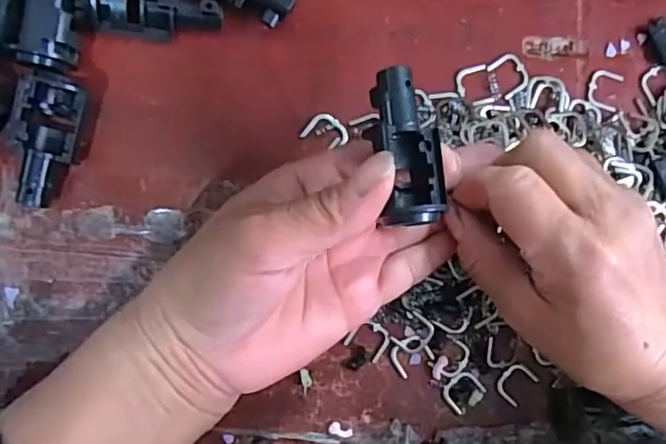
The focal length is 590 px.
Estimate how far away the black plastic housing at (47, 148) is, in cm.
24.1
